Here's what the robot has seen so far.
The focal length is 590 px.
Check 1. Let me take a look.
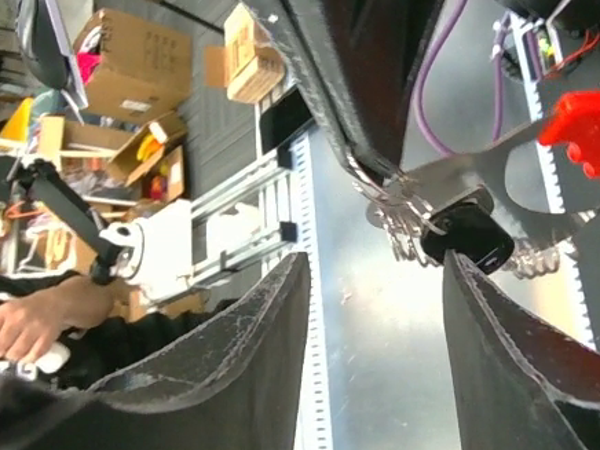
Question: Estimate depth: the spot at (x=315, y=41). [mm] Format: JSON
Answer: {"result_mm": 159}

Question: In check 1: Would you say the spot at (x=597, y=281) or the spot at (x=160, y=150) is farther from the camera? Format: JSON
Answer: {"result": "spot at (x=160, y=150)"}

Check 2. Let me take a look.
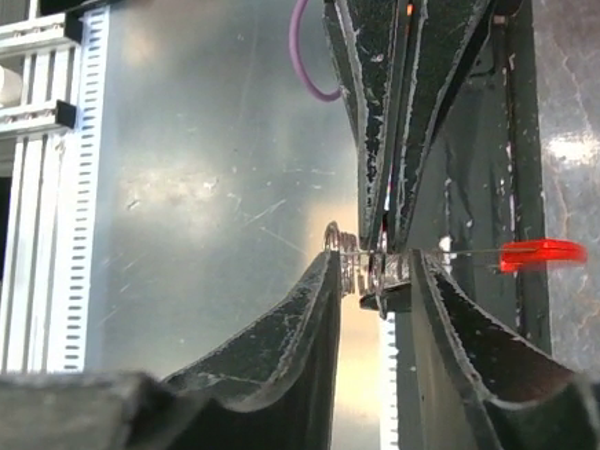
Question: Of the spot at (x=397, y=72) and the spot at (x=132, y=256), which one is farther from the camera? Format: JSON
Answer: {"result": "spot at (x=132, y=256)"}

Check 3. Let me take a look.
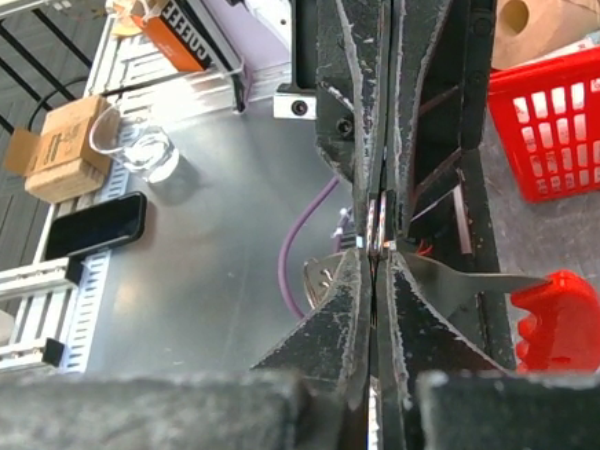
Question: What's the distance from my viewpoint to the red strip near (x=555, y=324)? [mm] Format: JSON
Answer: {"result_mm": 152}

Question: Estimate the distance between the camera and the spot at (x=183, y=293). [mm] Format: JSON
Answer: {"result_mm": 745}

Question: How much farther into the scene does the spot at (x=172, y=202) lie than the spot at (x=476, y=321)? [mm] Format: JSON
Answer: {"result_mm": 241}

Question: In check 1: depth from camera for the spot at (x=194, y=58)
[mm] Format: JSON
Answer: {"result_mm": 3119}

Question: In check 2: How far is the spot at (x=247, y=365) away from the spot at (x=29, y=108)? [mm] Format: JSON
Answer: {"result_mm": 736}

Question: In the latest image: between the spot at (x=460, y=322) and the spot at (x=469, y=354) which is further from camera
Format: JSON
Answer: {"result": "spot at (x=460, y=322)"}

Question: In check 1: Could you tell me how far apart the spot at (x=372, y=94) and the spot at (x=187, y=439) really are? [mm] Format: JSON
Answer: {"result_mm": 123}

